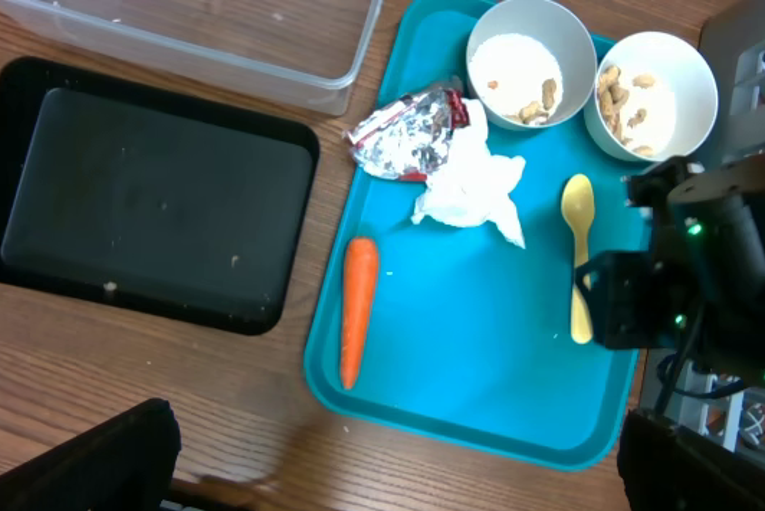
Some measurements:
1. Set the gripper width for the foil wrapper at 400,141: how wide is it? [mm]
About 69 mm.
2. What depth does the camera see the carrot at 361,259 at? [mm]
About 408 mm.
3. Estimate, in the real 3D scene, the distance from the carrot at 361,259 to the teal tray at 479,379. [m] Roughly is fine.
About 0.16 m.
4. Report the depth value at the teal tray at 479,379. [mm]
About 439 mm.
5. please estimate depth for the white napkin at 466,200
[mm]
About 414 mm.
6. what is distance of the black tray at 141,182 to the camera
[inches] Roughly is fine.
About 17 in.
